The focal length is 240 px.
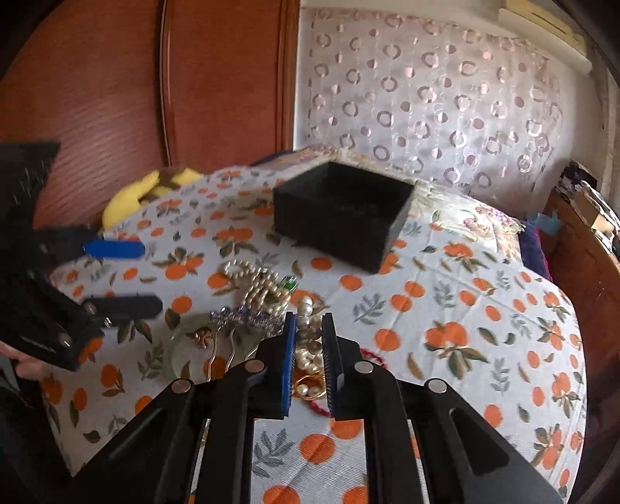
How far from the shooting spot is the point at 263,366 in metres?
0.072

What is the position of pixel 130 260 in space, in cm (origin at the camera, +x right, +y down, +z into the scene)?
(-21.6, -0.1, 22.9)

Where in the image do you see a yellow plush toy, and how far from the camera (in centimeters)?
(147,188), 49.0 centimeters

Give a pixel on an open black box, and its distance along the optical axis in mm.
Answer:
(343, 211), 205 mm

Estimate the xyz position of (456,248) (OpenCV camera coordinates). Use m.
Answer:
(0.191, -0.017, 0.266)

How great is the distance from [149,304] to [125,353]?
79 millimetres

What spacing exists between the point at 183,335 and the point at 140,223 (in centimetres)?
22.7

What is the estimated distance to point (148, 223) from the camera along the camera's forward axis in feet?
0.947

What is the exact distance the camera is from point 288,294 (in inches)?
7.67

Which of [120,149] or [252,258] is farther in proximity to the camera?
[120,149]

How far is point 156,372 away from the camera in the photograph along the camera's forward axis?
0.138 metres

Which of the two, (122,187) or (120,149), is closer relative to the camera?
(120,149)

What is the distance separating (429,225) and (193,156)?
36.54 inches

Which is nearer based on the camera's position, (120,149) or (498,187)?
(120,149)

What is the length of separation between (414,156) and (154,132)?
6.197 feet

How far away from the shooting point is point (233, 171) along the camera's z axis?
0.436 metres

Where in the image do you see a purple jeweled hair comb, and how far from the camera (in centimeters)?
(244,320), 17.3 centimeters

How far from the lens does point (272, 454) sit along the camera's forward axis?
10.7cm

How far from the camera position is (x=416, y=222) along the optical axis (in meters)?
0.305

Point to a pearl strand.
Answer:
(308,339)

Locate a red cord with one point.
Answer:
(374, 355)

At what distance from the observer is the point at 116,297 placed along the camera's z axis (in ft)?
0.337

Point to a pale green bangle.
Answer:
[182,337]
